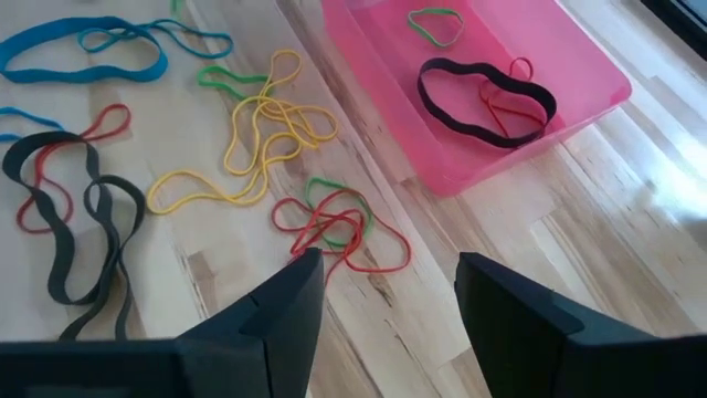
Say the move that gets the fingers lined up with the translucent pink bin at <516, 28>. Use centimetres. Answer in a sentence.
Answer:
The offset is 15.8 centimeters to the right and 9.4 centimeters up.
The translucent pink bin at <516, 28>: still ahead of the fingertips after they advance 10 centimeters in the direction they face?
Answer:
yes
